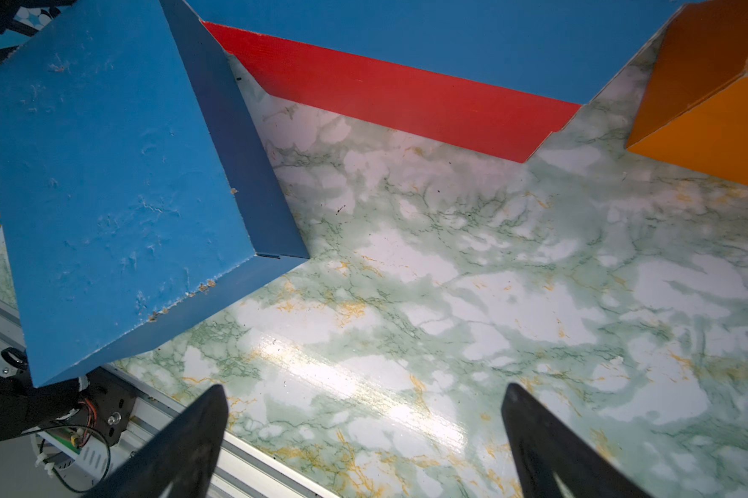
Interpolating halfway from the orange shoebox at (690, 130) toward the blue shoebox at (150, 227), is the new point to the right or left of where you started?
Left.
Camera's-eye view: which sideways move, right or left, would carry the gripper clear of the orange shoebox at (690, 130)?
Left.
